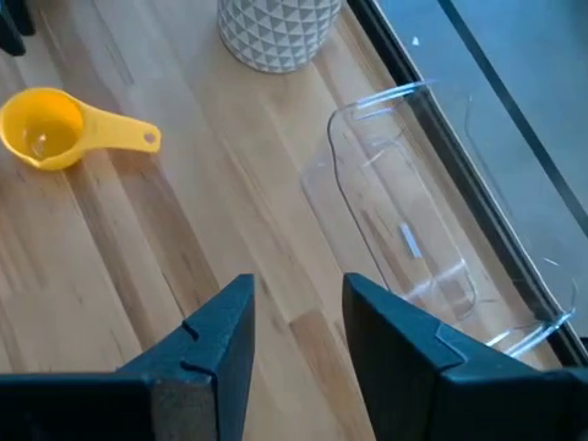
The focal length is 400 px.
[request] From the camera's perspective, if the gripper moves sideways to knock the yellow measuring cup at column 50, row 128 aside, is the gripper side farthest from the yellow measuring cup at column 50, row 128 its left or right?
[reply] Right.
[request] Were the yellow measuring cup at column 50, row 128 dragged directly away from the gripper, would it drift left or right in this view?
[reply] Left.
